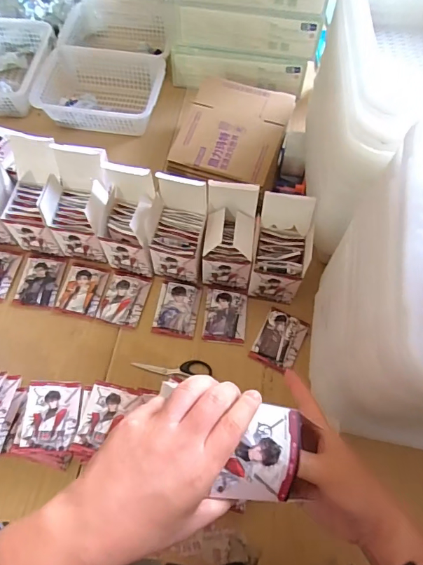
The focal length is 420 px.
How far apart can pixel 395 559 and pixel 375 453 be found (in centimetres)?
35.1

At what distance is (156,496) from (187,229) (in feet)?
1.652

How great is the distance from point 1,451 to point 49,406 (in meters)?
0.097

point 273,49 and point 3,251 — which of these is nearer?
point 3,251

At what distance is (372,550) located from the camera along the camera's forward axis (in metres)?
0.363

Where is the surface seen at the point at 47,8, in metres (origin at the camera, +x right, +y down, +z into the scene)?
(-0.429, -0.720, 1.109)

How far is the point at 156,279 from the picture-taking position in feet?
2.603

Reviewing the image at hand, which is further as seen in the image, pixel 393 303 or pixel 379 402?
pixel 379 402

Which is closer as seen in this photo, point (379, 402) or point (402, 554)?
point (402, 554)

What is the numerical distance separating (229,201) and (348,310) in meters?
0.298

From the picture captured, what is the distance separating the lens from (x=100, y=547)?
0.860 ft

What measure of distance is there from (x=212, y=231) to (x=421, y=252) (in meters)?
0.404

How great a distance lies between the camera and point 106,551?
26.3 cm

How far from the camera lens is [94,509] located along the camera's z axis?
0.269 metres

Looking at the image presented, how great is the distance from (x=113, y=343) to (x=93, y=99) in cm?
58.1

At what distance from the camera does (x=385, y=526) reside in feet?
1.170

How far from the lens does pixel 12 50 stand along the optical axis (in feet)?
3.470

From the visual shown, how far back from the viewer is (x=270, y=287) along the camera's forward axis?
28.50 inches

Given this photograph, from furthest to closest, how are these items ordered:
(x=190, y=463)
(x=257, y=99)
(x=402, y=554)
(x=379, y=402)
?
(x=257, y=99) > (x=379, y=402) > (x=402, y=554) > (x=190, y=463)

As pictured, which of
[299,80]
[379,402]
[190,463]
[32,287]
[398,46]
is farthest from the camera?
[299,80]

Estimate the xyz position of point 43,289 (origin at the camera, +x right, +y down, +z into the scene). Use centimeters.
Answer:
(-30.5, 1.3, 76.6)

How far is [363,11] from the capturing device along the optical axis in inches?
20.41

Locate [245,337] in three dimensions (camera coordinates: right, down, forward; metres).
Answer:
(0.059, 0.096, 0.736)
